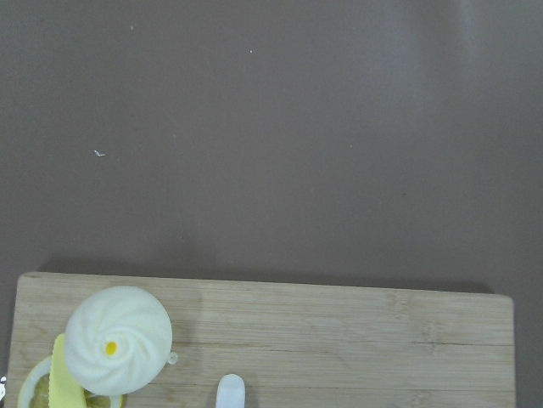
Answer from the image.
Who's closer to the camera, the spot at pixel column 476, row 43 or the spot at pixel column 299, row 363?
Looks like the spot at pixel column 299, row 363.
Who's closer to the camera, the spot at pixel column 511, row 93 or the spot at pixel column 303, row 325?
Looks like the spot at pixel column 303, row 325.
From where this photo was taken, how far away is the spot at pixel column 433, row 359?
Looks like 26.8 centimetres.
Let me know the depth of the spot at pixel column 129, row 83.
Around 27.9 centimetres.
Quick sanity check: the spot at pixel column 97, row 135 more than 12 centimetres out from the camera?
Yes.
